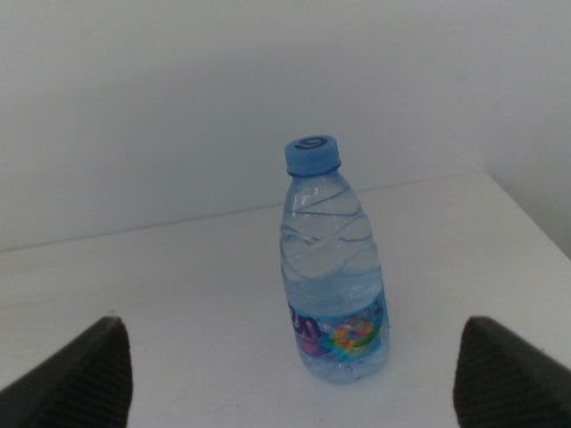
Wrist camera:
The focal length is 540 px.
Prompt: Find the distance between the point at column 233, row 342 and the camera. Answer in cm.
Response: About 43 centimetres from the camera.

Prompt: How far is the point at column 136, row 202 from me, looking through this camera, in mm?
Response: 662 millimetres, roughly.

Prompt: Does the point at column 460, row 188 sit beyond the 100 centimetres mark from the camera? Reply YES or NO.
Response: NO.

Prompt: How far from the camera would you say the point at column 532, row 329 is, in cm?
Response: Maybe 39 centimetres.

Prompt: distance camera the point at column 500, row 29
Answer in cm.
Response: I'd say 57 centimetres.

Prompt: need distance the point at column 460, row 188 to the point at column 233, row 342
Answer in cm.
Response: Close to 33 centimetres.

